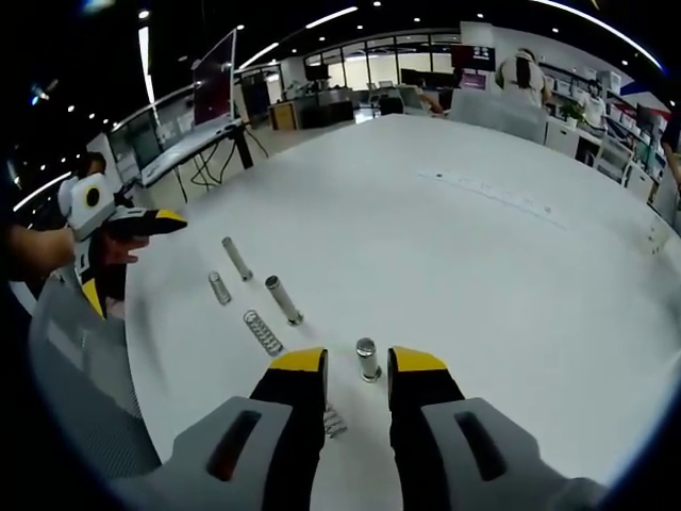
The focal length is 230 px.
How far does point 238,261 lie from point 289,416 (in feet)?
0.703

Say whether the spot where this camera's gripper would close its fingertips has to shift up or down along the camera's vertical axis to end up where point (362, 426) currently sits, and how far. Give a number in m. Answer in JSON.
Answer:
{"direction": "down", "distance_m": 0.062}

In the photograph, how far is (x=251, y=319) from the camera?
0.202m

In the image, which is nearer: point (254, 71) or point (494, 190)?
point (494, 190)

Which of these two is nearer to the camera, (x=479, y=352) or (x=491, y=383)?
(x=491, y=383)

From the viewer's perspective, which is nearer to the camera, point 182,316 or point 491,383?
point 491,383

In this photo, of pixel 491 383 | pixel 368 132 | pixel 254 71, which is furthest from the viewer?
pixel 254 71

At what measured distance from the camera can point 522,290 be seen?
183 mm

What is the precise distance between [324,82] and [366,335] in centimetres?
555.6

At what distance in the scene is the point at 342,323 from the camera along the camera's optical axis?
0.194 m

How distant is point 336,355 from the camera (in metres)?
0.172

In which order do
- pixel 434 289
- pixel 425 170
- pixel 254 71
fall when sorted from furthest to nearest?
pixel 254 71, pixel 425 170, pixel 434 289

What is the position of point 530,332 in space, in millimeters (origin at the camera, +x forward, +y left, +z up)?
(148, -166, -74)

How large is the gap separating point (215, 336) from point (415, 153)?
21.03 inches

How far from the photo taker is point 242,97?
12.640 ft

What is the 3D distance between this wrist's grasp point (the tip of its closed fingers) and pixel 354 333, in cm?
6.0

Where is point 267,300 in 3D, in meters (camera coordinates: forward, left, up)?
(0.223, 0.087, -0.051)

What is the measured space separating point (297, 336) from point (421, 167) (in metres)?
0.396

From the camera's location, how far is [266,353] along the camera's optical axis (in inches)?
6.98

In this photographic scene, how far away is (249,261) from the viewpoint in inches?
10.80

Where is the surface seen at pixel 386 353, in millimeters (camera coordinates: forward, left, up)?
(166, -30, -82)

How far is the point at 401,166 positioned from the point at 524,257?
30.6 centimetres

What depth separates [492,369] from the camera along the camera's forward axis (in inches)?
5.36

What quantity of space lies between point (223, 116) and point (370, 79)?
5.600 meters

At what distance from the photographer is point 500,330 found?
159 millimetres

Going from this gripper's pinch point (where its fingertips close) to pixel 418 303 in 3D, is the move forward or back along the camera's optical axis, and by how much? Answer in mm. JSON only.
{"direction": "forward", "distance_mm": 72}

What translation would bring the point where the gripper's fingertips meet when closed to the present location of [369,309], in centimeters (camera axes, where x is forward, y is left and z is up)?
(7.6, -1.4, 1.0)
